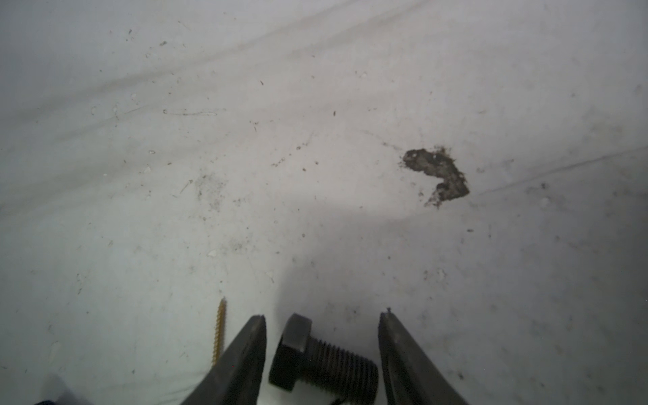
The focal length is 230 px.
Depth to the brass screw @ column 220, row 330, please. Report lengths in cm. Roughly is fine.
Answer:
11
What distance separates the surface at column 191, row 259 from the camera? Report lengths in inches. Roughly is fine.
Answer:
5
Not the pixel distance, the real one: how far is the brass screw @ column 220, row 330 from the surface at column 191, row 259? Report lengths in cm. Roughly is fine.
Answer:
4
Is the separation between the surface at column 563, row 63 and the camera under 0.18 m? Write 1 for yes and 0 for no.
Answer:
1
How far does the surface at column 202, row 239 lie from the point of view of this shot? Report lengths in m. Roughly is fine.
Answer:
0.13
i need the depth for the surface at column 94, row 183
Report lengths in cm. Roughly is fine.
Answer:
15
